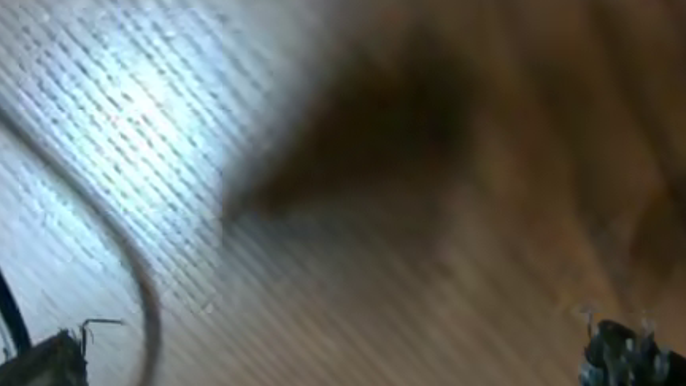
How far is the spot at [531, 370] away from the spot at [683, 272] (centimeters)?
around 4.2 cm
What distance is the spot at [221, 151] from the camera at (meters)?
around 0.116 m
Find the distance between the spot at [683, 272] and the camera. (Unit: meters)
around 0.116 m
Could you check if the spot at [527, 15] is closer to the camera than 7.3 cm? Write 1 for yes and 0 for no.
0
